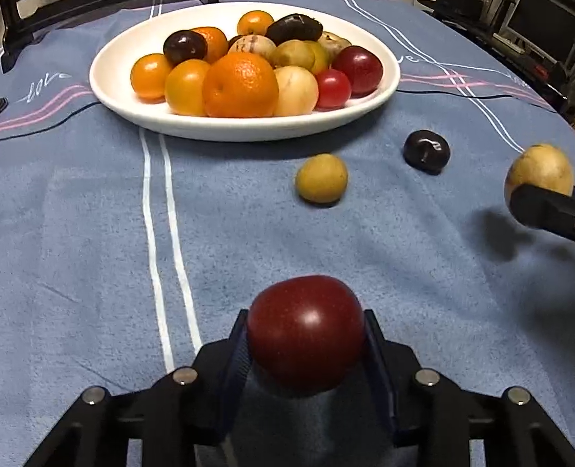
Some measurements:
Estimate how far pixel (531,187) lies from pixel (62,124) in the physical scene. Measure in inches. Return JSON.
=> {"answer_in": 12.1}
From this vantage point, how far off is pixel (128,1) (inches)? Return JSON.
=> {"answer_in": 15.4}
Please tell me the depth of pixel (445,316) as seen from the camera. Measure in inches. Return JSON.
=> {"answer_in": 5.3}
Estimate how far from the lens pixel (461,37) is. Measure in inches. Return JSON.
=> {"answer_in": 17.1}
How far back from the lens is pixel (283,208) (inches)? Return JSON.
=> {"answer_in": 6.5}
